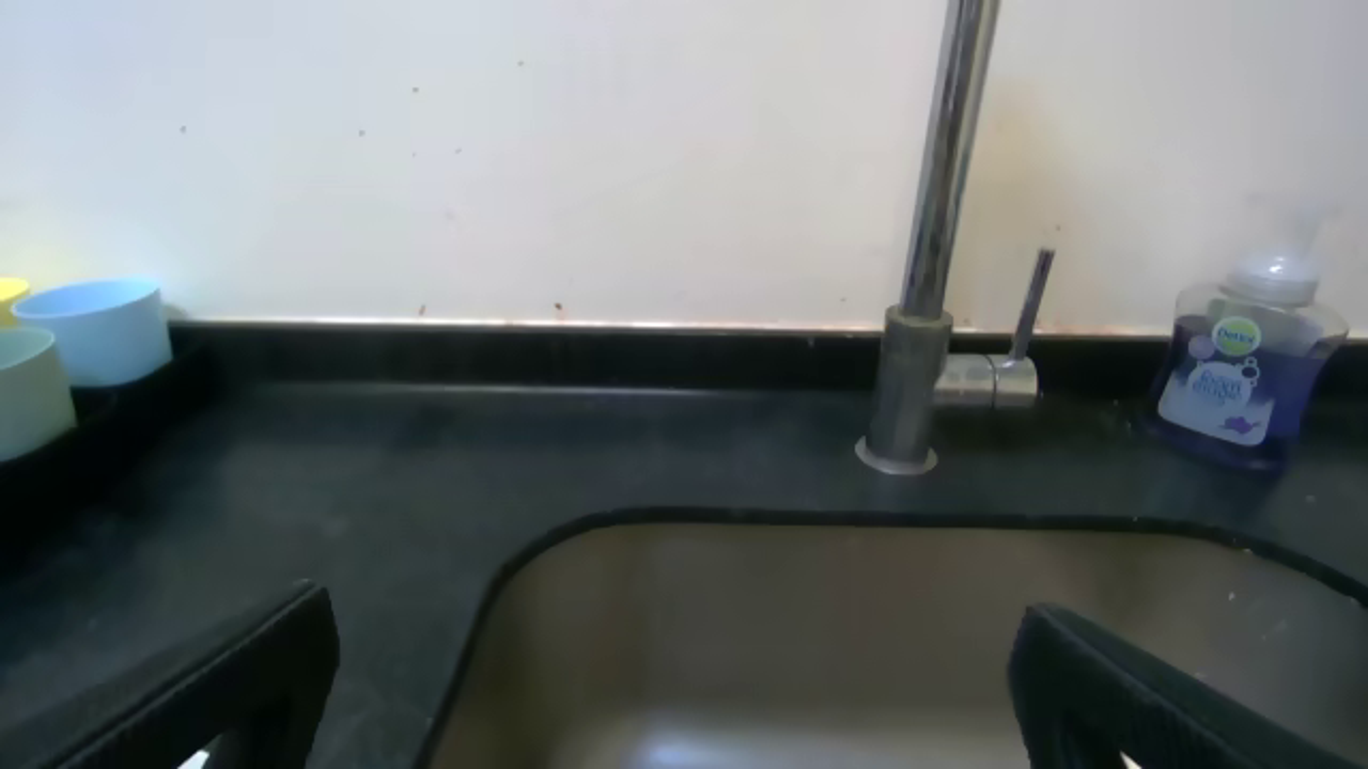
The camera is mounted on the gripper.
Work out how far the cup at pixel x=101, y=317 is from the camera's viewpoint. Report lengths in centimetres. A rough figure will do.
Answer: 43 cm
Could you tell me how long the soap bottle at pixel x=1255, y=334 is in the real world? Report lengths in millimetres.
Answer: 129 mm
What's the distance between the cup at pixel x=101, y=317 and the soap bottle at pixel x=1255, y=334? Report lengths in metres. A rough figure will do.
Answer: 0.71 m
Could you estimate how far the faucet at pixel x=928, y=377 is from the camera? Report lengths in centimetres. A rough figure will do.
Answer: 41 cm
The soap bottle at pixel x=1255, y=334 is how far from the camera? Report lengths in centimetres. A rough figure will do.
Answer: 42 cm
